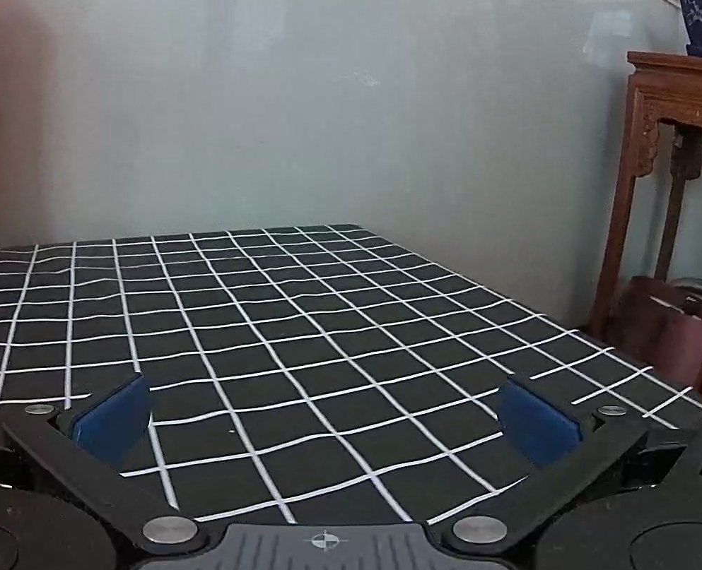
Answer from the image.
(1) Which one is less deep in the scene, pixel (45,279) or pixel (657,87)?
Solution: pixel (45,279)
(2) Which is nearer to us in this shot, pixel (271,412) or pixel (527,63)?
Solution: pixel (271,412)
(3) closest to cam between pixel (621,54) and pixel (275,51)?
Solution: pixel (275,51)
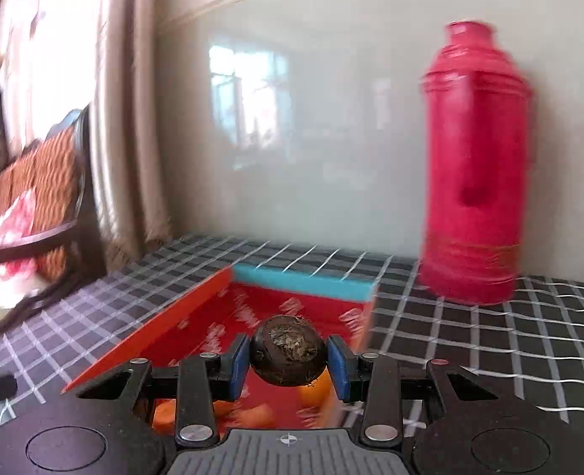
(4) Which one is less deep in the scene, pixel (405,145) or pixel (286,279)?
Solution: pixel (286,279)
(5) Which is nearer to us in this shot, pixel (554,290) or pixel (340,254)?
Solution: pixel (554,290)
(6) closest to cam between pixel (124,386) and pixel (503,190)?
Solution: pixel (124,386)
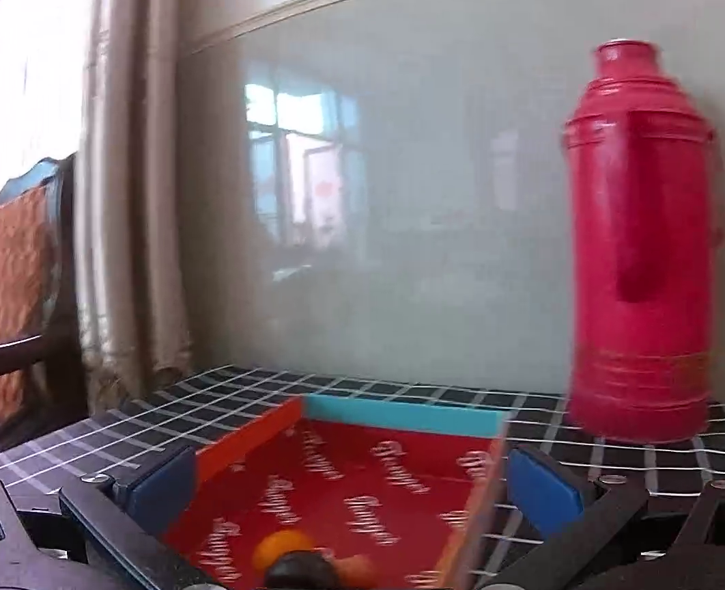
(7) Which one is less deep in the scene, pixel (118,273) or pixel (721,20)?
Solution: pixel (721,20)
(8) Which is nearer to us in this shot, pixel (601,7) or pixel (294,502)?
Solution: pixel (294,502)
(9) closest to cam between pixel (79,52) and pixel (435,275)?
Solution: pixel (435,275)
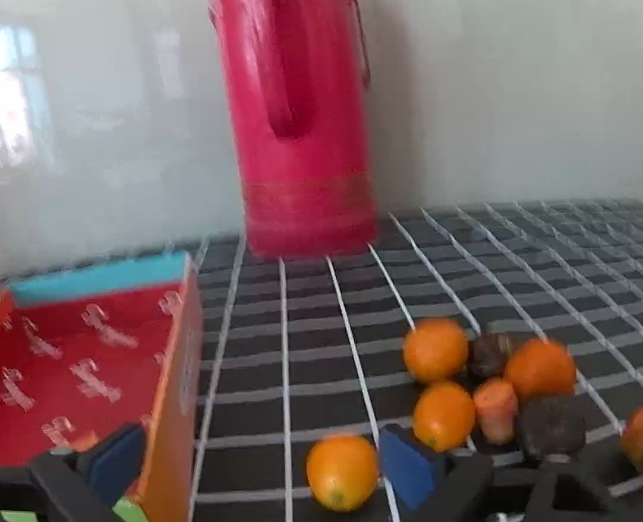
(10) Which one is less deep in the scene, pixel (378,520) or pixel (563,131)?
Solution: pixel (378,520)
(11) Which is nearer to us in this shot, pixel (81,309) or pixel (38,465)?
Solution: pixel (38,465)
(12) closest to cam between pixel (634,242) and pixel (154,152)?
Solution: pixel (634,242)
